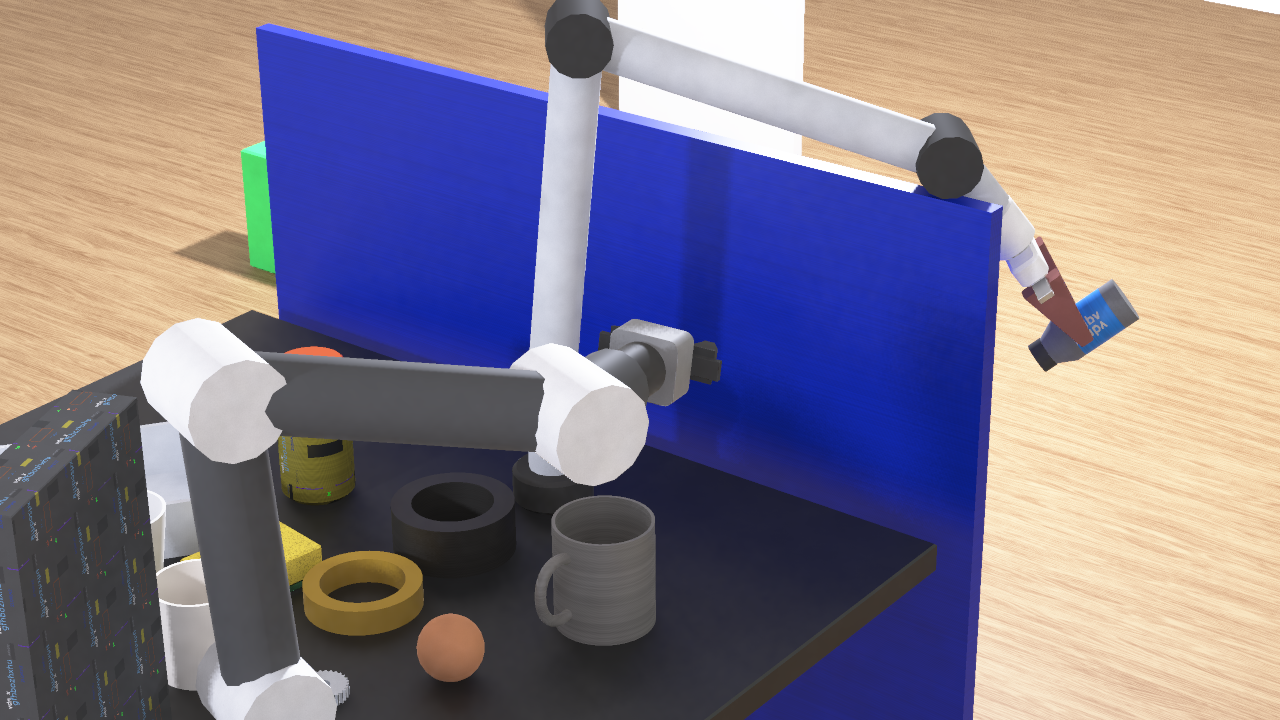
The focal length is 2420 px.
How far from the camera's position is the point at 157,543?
2.11 meters

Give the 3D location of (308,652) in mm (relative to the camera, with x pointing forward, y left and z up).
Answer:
(2076, 284, -251)

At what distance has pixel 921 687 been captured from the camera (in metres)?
2.38

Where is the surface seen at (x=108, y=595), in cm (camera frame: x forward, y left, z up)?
(183.8, 40.3, -17.9)

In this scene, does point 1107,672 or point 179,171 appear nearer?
point 1107,672

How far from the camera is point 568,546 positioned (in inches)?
80.81

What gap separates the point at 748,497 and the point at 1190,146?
3276 millimetres

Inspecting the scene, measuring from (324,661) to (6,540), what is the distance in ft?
1.42

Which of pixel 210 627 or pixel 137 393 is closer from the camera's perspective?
pixel 210 627

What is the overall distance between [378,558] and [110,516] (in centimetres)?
38.8

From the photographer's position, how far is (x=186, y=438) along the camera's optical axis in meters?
1.69

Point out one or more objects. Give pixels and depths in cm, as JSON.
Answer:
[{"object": "bottle", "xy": [1099, 320], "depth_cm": 224.5}]

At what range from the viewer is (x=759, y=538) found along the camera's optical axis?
88.50 inches

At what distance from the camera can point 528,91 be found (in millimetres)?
2438

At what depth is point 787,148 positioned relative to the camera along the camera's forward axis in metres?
5.27

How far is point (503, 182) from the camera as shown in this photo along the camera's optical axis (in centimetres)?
248.8

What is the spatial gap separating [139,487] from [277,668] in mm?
187

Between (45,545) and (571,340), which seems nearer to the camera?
(45,545)
